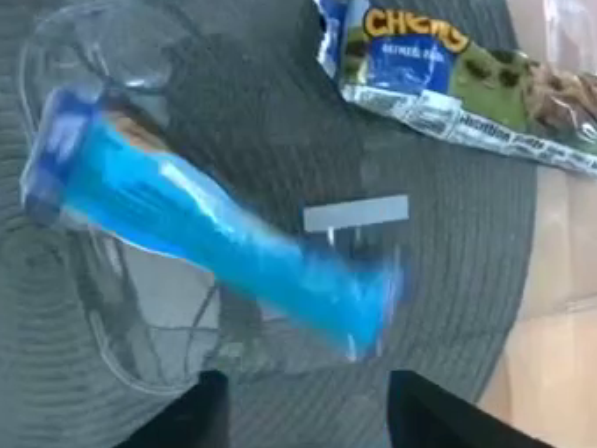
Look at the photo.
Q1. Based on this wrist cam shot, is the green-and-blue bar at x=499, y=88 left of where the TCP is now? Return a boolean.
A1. false

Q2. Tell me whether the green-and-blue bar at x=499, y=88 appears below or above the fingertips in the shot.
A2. The green-and-blue bar at x=499, y=88 appears above the fingertips in the shot.

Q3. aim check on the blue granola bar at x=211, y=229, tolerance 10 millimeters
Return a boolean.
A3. false

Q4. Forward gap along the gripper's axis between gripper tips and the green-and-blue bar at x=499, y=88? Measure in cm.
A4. I'd say 10 centimeters.

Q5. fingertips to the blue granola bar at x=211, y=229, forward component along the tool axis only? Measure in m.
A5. About 0.09 meters.

